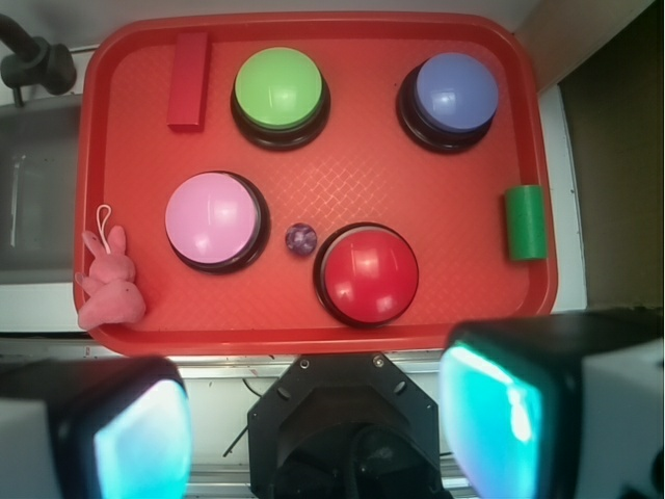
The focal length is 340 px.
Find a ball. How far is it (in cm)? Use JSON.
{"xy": [300, 239], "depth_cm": 26.9}
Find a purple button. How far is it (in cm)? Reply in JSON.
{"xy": [455, 97], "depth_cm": 26.9}
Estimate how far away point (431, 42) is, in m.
0.310
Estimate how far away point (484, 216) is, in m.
0.296
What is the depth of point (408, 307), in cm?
27.2
